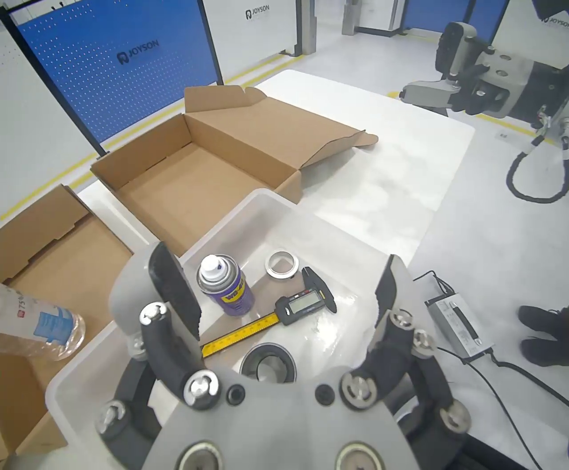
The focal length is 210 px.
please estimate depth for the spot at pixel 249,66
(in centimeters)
About 263.5cm.

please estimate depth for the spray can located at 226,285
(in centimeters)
About 20.7cm.

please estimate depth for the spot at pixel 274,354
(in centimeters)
About 20.2cm.

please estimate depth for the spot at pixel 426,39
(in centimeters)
About 317.1cm.

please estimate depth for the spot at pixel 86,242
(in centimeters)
About 36.0cm.

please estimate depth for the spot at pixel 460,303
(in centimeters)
About 90.0cm.

